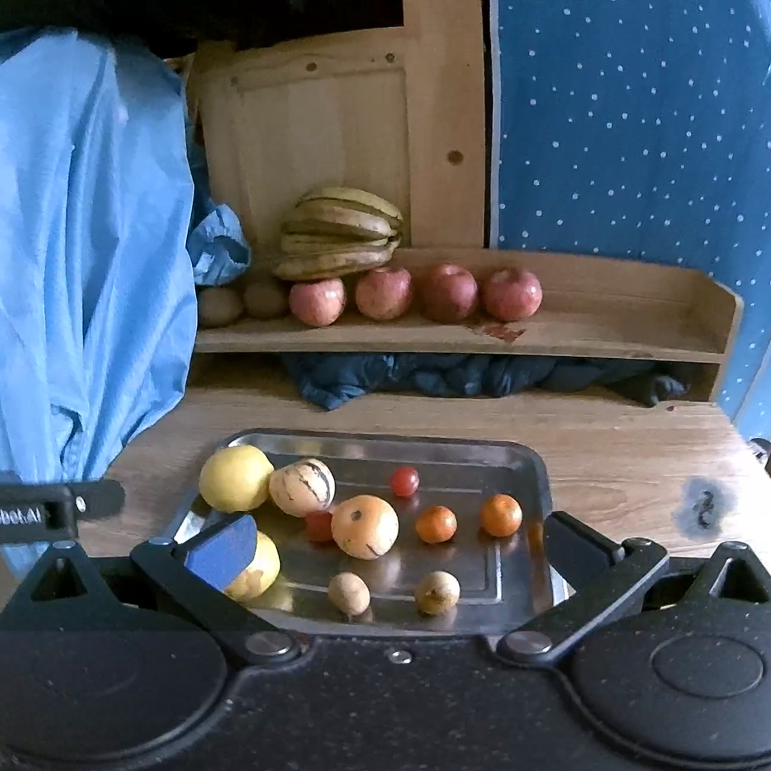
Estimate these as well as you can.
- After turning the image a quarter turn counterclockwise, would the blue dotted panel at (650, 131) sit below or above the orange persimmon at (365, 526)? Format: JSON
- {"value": "above"}
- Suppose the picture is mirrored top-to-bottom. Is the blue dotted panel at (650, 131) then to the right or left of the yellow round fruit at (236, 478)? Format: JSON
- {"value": "right"}
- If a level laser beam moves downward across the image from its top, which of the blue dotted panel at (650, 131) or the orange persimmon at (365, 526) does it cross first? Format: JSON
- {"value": "the blue dotted panel"}
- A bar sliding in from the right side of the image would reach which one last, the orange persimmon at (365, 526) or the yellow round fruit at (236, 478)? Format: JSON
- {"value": "the yellow round fruit"}
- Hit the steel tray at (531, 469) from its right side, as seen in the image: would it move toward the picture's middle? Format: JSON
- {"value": "yes"}
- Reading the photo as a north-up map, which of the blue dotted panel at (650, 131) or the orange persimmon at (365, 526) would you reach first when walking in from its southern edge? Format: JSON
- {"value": "the orange persimmon"}
